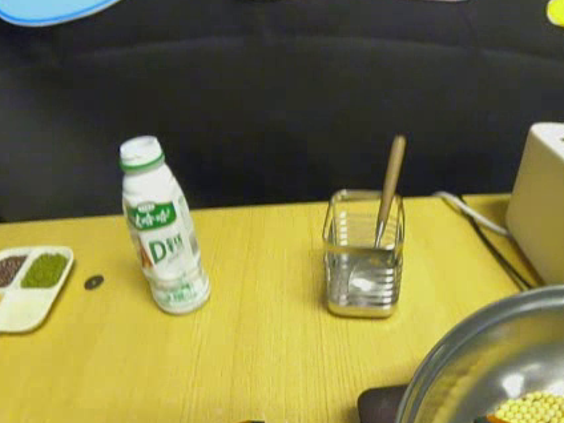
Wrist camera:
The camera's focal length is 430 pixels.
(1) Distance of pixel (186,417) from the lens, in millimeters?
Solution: About 321 millimetres
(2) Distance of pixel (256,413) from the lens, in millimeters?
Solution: About 320 millimetres
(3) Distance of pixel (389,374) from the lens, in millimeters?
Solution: About 339 millimetres
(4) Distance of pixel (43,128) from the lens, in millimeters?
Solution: About 595 millimetres
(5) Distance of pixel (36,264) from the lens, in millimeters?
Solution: About 505 millimetres
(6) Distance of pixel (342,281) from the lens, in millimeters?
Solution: About 398 millimetres
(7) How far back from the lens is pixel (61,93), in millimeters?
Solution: About 574 millimetres
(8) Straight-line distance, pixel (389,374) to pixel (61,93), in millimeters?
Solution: About 618 millimetres
